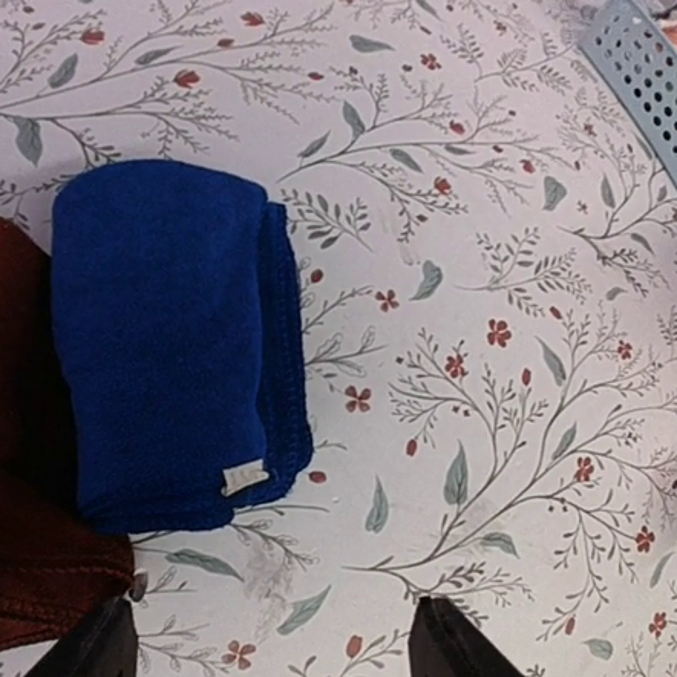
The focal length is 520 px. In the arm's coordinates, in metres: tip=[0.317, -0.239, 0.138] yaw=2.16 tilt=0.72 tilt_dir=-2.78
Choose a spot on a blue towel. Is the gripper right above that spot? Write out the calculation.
Blue towel: pixel (176, 302)
Where the gripper would land: (218, 551)
Offset right in the image ≈ -0.021 m
Offset up in the image ≈ 0.093 m
Image right, in the arm's axes = (cos(yaw), sin(yaw)) = (cos(2.16), sin(2.16)) = (-0.556, 0.831)
Image up, in the arm's axes = (-sin(yaw), cos(yaw)) = (-0.831, -0.556)
Move = offset right × image right + offset up × image up = -0.021 × (-0.556, 0.831) + 0.093 × (-0.831, -0.556) = (-0.066, -0.069) m
New position = tip + move = (0.317, -0.239) + (-0.066, -0.069) = (0.251, -0.308) m
Distance to move = √((-0.066)² + (-0.069)²) = 0.095 m
Lined up (within 0.02 m)? 0.095 ≥ 0.02, so no
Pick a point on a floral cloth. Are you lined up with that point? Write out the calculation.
Floral cloth: pixel (527, 337)
Where the gripper would land: (218, 551)
Offset right in the image ≈ 0.172 m
Offset up in the image ≈ 0.108 m
Image right, in the arm's axes = (cos(yaw), sin(yaw)) = (cos(2.16), sin(2.16)) = (-0.556, 0.831)
Image up, in the arm's axes = (-sin(yaw), cos(yaw)) = (-0.831, -0.556)
Move = offset right × image right + offset up × image up = 0.172 × (-0.556, 0.831) + 0.108 × (-0.831, -0.556) = (-0.185, 0.083) m
New position = tip + move = (0.317, -0.239) + (-0.185, 0.083) = (0.132, -0.156) m
Distance to move = √((-0.185)² + 0.083²) = 0.203 m
Lined up (within 0.02 m)? 0.203 ≥ 0.02, so no
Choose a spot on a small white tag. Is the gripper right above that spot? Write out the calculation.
Small white tag: pixel (251, 474)
Where the gripper would land: (218, 551)
Offset right in the image ≈ 0.008 m
Offset up in the image ≈ 0.034 m
Image right, in the arm's axes = (cos(yaw), sin(yaw)) = (cos(2.16), sin(2.16)) = (-0.556, 0.831)
Image up, in the arm's axes = (-sin(yaw), cos(yaw)) = (-0.831, -0.556)
Move = offset right × image right + offset up × image up = 0.008 × (-0.556, 0.831) + 0.034 × (-0.831, -0.556) = (-0.033, -0.012) m
New position = tip + move = (0.317, -0.239) + (-0.033, -0.012) = (0.284, -0.251) m
Distance to move = √((-0.033)² + (-0.012)²) = 0.035 m
Lined up (within 0.02 m)? 0.035 ≥ 0.02, so no
